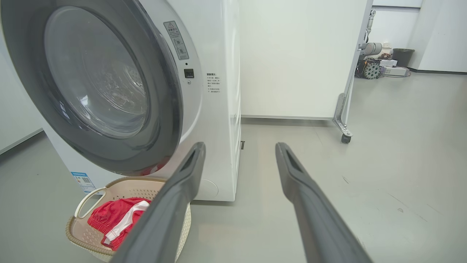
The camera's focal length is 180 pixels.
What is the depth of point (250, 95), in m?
1.066
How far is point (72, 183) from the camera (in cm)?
76.0
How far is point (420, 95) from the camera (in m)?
1.588
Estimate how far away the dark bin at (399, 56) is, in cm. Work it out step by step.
Actual size ≈ 26.1 cm
Opposite edges: (392, 56), (410, 58)
Apparent size = √((410 - 392)² + (58 - 56)²) = 18 px
Distance from the camera = focal length × actual size / apparent size = 180 × 26.1 / 18 = 261.0 cm
